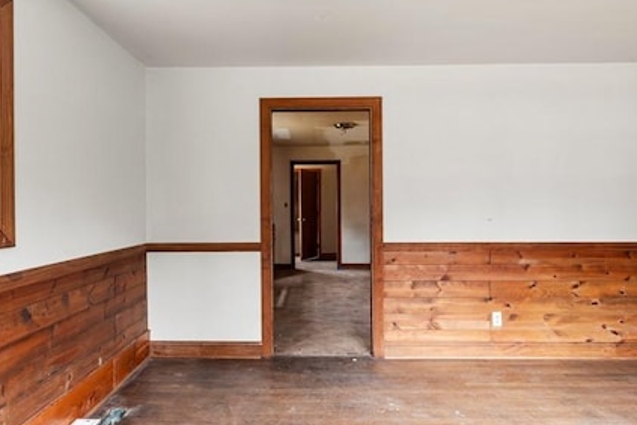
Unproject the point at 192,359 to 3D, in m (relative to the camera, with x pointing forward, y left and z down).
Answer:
(3.44, 1.00, 1.15)

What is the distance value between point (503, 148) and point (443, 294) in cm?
126

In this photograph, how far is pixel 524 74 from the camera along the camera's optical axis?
139 inches

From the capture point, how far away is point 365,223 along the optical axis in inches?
328

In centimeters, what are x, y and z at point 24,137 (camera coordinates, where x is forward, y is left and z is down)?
(198, 137, -35)

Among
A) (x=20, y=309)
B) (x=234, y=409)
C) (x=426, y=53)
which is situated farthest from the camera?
(x=426, y=53)

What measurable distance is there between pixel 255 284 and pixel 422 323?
1.36 metres

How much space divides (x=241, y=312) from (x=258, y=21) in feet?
7.17

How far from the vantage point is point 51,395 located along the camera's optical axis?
7.19 feet

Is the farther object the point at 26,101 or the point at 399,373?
the point at 399,373

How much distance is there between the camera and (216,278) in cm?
353

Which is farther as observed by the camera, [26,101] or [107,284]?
[107,284]

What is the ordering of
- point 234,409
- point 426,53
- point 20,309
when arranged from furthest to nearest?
point 426,53, point 234,409, point 20,309

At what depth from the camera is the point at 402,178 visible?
3.54 meters

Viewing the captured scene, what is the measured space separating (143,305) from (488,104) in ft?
10.4

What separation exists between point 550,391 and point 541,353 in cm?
63

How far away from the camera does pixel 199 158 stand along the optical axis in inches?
138

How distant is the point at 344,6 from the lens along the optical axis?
2388 mm

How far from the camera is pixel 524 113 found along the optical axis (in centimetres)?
353

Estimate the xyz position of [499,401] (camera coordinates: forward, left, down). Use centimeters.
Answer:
(278, -110, 116)

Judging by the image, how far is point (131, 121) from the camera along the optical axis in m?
3.21

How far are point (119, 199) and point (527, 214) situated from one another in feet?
10.2

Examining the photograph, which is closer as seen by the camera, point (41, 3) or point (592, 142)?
point (41, 3)
